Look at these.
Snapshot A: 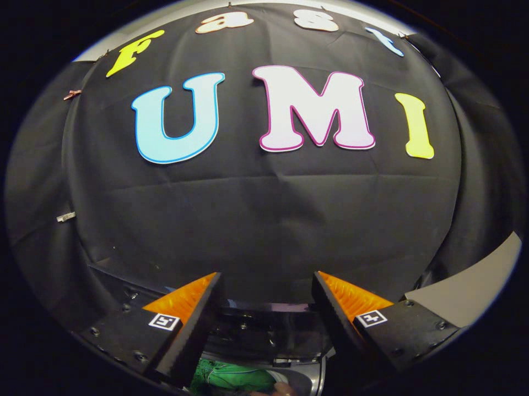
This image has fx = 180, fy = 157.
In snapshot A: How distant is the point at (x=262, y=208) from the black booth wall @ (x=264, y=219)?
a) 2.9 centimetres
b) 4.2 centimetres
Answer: b) 4.2 centimetres
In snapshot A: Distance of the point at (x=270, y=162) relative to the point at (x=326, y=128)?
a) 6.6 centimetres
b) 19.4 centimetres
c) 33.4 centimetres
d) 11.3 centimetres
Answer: b) 19.4 centimetres
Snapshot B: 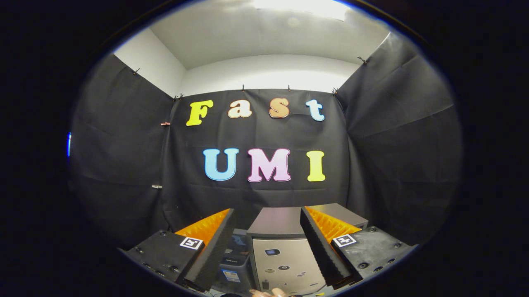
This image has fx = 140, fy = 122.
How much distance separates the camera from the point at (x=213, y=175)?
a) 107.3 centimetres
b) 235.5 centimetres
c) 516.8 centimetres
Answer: a) 107.3 centimetres
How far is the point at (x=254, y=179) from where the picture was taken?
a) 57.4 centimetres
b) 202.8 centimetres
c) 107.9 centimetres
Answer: c) 107.9 centimetres
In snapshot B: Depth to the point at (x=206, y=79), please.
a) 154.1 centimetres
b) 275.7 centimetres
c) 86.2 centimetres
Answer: a) 154.1 centimetres
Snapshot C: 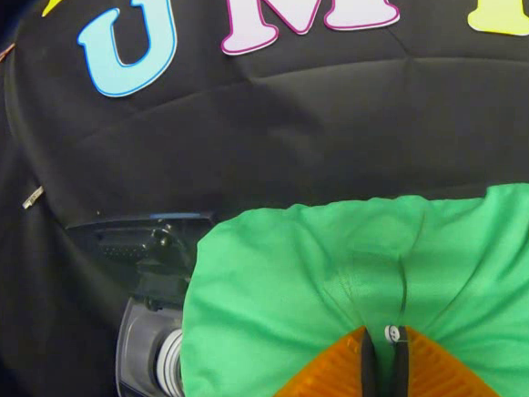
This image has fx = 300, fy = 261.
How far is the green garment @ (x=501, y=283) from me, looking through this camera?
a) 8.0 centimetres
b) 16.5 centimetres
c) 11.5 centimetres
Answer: c) 11.5 centimetres
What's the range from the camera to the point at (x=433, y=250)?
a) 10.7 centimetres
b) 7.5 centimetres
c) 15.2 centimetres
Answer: c) 15.2 centimetres
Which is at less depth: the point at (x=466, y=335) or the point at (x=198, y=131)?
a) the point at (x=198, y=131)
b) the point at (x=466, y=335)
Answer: b) the point at (x=466, y=335)
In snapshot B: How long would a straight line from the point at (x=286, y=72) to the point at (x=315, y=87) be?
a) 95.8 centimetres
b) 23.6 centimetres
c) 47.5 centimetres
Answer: c) 47.5 centimetres
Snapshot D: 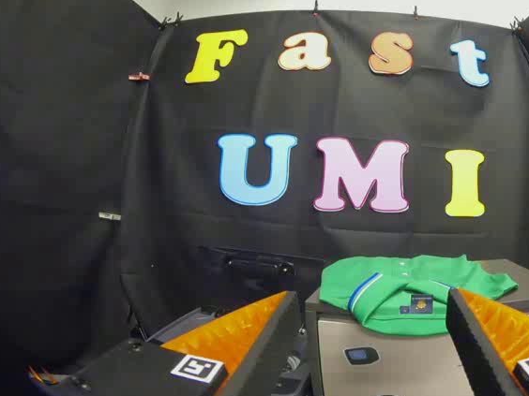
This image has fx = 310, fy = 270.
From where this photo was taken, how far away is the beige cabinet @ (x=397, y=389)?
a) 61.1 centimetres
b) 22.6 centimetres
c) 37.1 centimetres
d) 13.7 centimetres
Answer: c) 37.1 centimetres
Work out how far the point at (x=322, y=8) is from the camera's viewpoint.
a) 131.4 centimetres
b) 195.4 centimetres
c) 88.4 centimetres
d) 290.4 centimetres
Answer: a) 131.4 centimetres
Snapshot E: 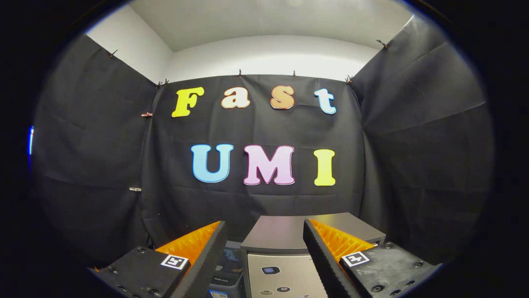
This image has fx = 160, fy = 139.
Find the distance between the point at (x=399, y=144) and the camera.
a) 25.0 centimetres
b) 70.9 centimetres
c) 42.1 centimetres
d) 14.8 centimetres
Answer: b) 70.9 centimetres
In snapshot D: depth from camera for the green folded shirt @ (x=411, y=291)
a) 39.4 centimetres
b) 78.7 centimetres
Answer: a) 39.4 centimetres
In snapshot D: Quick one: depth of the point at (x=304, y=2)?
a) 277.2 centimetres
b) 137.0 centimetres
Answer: b) 137.0 centimetres
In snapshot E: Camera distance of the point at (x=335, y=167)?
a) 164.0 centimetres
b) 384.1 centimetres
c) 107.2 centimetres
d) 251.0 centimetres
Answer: c) 107.2 centimetres
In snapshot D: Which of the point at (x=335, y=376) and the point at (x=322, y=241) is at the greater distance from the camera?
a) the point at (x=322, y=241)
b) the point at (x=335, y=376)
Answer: a) the point at (x=322, y=241)
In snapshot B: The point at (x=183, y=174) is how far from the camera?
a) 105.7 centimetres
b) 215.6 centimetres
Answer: a) 105.7 centimetres
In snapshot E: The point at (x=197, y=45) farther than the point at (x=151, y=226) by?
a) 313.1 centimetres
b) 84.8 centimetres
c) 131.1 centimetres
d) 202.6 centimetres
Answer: b) 84.8 centimetres
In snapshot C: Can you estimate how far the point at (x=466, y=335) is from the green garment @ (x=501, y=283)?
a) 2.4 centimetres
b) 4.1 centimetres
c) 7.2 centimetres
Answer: b) 4.1 centimetres
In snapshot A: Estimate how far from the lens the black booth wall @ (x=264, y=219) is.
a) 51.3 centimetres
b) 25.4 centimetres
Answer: a) 51.3 centimetres
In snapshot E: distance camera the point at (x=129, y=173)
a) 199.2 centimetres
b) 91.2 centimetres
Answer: b) 91.2 centimetres
